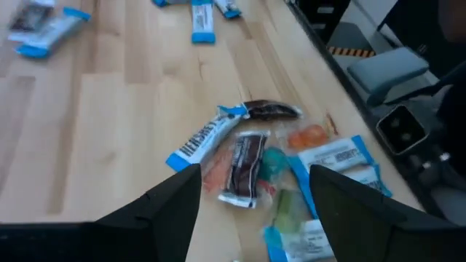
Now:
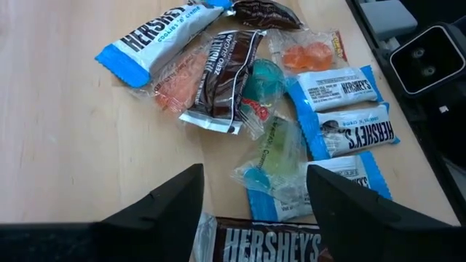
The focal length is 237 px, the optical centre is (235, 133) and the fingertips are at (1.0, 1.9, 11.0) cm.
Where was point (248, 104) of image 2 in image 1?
[261, 184]
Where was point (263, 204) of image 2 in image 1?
[278, 255]
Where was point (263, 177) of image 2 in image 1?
[276, 236]
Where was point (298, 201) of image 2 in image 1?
[302, 251]
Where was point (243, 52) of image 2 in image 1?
[255, 150]
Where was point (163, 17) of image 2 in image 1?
[203, 131]
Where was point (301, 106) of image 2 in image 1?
[302, 177]
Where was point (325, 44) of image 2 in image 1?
[319, 125]
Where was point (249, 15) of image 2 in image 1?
[260, 115]
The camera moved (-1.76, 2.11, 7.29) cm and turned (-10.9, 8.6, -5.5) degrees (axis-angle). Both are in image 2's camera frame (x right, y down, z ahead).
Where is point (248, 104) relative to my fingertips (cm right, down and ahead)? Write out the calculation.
Same point in image 1: (261, 184)
Lens distortion: small
Corrected for the turn = (261, 184) rotated by (10.9, -8.6, 5.5) degrees = (222, 139)
Disparity in y = 139 - 104 = 35 px
Pixels from centre = 139 - 133 = 6 px
Depth = (focal length * move down - pixels from centre * move ahead) / disparity = (237 * 2.11 - 6 * 7.29) / 35 = (500.07 - 43.74) / 35 = 456.33 / 35 = 13.0 cm
Right of the camera = (x - centre x) * depth / focal length = (248 - 235) * 13.0 / 237 = 0.7 cm
Down from the camera = (y - centre y) * depth / focal length = (104 - 133) * 13.0 / 237 = -1.6 cm
From the fingertips = (right, down, depth) - fingertips = (0.7, -1.6, 13.0) - (1.0, 1.9, 11.0) = (-0.3, -3.5, 2.0) cm
Would the fingertips close on that exact spot? no
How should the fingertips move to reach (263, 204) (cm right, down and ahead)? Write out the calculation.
Same point in image 1: (278, 255)
Lens distortion: small
Corrected for the turn = (278, 255) rotated by (10.9, -8.6, 5.5) degrees = (231, 203)
Disparity in x = 231 - 263 = -32 px
Pixels from centre = 231 - 235 = -4 px
Depth = (focal length * move right - pixels from centre * move ahead) / disparity = (237 * (-1.76) - (-4) * 7.29) / (-32) = (-417.12 - (-29.16)) / (-32) = -387.96 / (-32) = 12.1 cm
Right of the camera = (x - centre x) * depth / focal length = (263 - 235) * 12.1 / 237 = 1.4 cm
Down from the camera = (y - centre y) * depth / focal length = (204 - 133) * 12.1 / 237 = 3.6 cm
From the fingertips = (right, down, depth) - fingertips = (1.4, 3.6, 12.1) - (1.0, 1.9, 11.0) = (0.4, 1.7, 1.1) cm
Would the fingertips close on that exact spot? no
